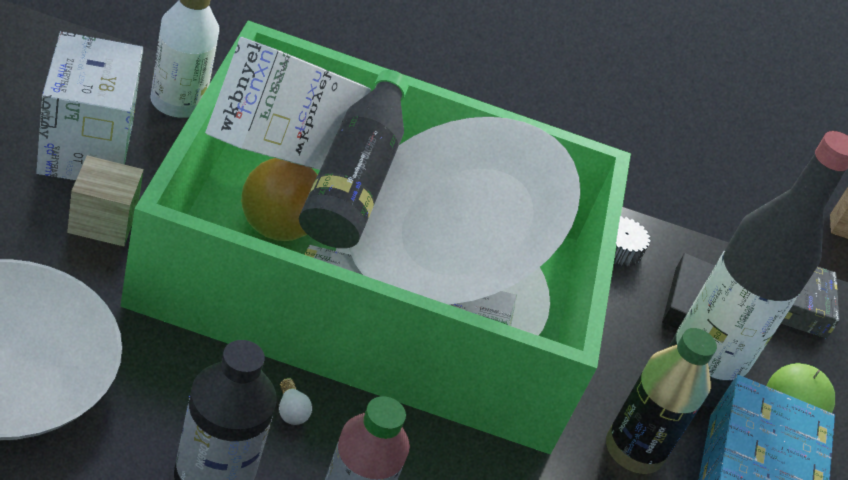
Between the bottle at (227, 417) and pixel (445, 75), which is nearer the lens?
Answer:
The bottle at (227, 417) is closer.
camera to the box at (87, 104) distance pls
In inches, please.
Answer:
Depth: 46.6in.
The plate at (469, 209) is how far from the camera? In inches, please.
Answer:
The plate at (469, 209) sits about 46.6in away.
Is the separation between the block at (104, 200) and the camera under 90in?
Answer:
yes
What depth would a depth sensor at the camera report for pixel (713, 435)? In inches, please.
Answer:
46.9in from the camera.
